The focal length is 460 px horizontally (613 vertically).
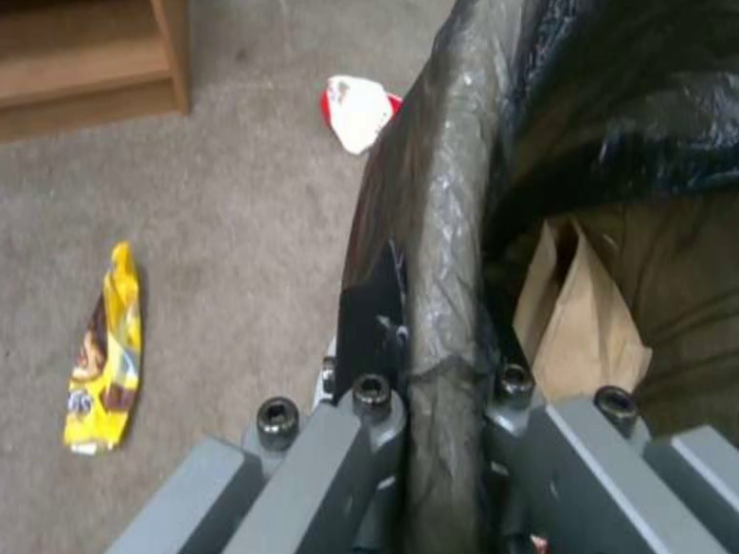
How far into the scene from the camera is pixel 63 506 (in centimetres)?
46.7

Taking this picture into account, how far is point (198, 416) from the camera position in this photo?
1.707 feet

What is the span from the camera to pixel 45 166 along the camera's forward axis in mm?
699

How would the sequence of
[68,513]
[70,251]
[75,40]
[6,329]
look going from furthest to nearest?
[75,40], [70,251], [6,329], [68,513]

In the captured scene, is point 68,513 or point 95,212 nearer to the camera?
point 68,513

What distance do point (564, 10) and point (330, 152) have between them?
611 millimetres

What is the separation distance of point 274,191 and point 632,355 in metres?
0.517

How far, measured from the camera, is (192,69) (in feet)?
2.722

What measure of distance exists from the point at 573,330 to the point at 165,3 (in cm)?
67.6

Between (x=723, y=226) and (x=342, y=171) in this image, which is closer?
(x=723, y=226)

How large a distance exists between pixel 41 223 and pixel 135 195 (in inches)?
5.21

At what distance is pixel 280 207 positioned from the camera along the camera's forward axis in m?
0.675

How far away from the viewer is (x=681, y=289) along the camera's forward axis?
0.934 ft

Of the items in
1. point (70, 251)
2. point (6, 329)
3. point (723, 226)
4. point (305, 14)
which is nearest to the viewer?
point (723, 226)

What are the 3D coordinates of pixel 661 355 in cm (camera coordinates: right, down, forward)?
(18.2, 3.7, 29.6)

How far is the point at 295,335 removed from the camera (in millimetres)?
574

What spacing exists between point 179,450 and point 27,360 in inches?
8.69

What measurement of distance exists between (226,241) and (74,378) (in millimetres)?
227

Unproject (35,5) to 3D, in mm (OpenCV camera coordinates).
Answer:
(-590, -361, 790)

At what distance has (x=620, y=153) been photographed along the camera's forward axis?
238mm

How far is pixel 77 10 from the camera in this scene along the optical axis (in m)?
0.785

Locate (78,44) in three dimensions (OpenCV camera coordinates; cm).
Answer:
(-48.0, -28.8, 74.0)

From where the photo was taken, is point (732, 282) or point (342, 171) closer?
point (732, 282)
